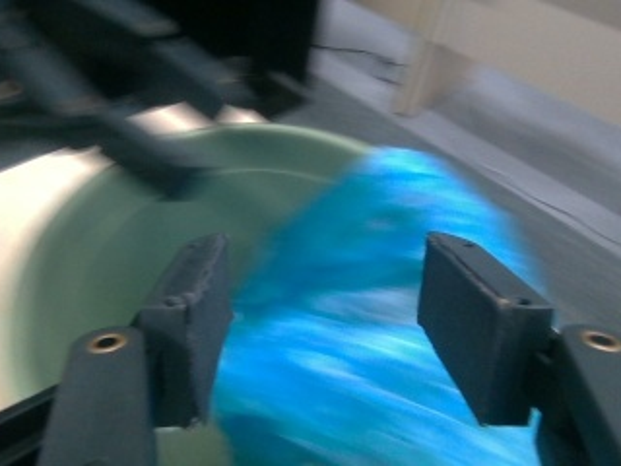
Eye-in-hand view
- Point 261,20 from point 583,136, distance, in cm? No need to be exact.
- 142 centimetres
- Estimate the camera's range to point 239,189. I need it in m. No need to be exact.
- 0.29 metres
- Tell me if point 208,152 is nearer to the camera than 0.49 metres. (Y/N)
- Y
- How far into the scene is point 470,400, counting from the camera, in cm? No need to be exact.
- 8 centimetres
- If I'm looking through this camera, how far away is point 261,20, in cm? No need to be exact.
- 134 centimetres
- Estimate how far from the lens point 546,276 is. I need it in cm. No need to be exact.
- 132 centimetres
